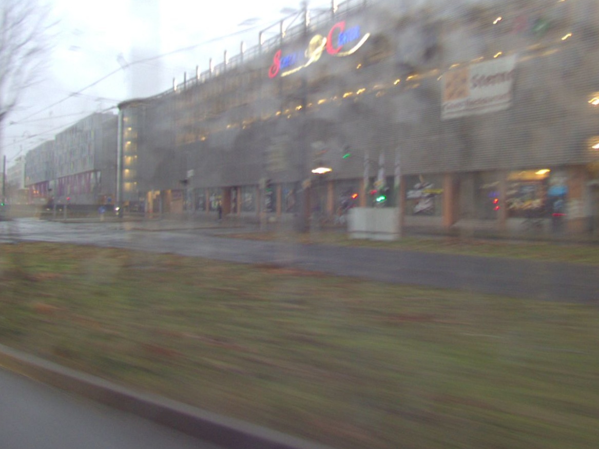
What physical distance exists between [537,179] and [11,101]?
3704 cm

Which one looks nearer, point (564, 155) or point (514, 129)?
point (564, 155)

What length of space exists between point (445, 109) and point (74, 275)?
126 ft

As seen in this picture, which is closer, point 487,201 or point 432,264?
point 432,264

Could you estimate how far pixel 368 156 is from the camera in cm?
5180

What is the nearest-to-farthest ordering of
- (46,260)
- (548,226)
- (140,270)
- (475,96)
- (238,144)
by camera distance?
(140,270), (46,260), (548,226), (475,96), (238,144)

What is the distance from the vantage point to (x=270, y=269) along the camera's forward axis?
11709mm

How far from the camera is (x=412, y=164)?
47150 mm

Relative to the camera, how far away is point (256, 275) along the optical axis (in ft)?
38.6

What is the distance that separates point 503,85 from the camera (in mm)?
39244

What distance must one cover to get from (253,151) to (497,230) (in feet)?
126

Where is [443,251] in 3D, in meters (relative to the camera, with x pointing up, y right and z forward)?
(-0.93, 5.28, 19.02)

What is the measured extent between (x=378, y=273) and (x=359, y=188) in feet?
137

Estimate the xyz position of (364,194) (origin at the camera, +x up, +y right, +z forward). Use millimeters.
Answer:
(2830, 6283, 49308)

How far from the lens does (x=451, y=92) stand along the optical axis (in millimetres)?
43123

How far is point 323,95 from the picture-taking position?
207 ft

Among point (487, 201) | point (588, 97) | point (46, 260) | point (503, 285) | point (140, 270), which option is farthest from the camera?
point (487, 201)

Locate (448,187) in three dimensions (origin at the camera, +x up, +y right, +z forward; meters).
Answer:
(3.12, 12.91, 44.38)

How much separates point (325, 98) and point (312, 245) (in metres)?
38.6

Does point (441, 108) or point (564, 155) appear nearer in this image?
point (564, 155)

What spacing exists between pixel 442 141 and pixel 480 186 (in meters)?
4.97

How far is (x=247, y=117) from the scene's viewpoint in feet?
234

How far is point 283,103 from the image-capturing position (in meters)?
64.3
